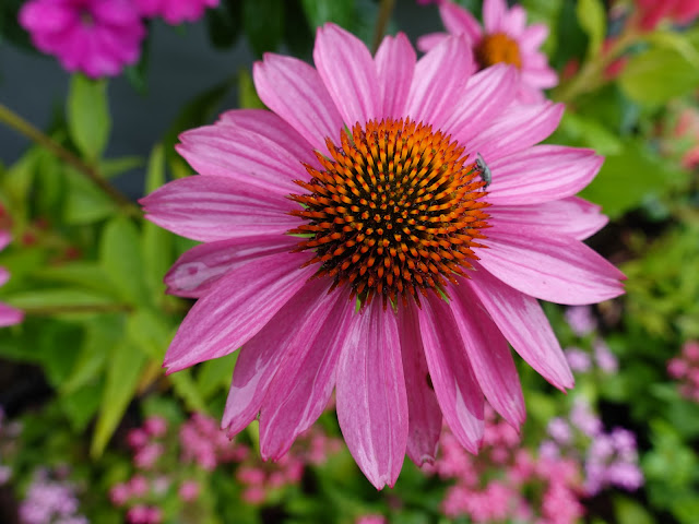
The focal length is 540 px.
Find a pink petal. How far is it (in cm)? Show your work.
Pixel: (374, 394)
Opposite edges: (369, 305), (378, 488)
Span in the image = sqrt((378 - 369)**2 + (488 - 305)**2) = 183 px
Actual span ~ 3.1 cm
Distance = focal length * actual span / span in the image = 540 * 3.1 / 183 = 9.1 cm
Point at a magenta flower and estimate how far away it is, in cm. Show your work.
Pixel: (381, 247)
Opposite edges: (165, 358), (591, 152)
Span in the image = sqrt((591 - 165)**2 + (358 - 152)**2) = 473 px
Actual span ~ 8.5 cm
Distance = focal length * actual span / span in the image = 540 * 8.5 / 473 = 9.7 cm
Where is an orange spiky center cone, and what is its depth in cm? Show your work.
Pixel: (391, 211)
Opposite edges: (291, 233), (483, 187)
Span in the image = sqrt((483 - 291)**2 + (233 - 187)**2) = 197 px
Actual span ~ 3.8 cm
Distance = focal length * actual span / span in the image = 540 * 3.8 / 197 = 10.4 cm
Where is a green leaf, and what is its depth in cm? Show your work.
Pixel: (117, 391)
Opposite edges: (95, 456), (132, 343)
Span in the image = sqrt((132 - 95)**2 + (456 - 343)**2) = 119 px
Actual span ~ 3.7 cm
Distance = focal length * actual span / span in the image = 540 * 3.7 / 119 = 16.8 cm
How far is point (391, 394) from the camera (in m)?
0.090
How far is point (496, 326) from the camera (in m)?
0.096
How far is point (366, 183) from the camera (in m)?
0.103
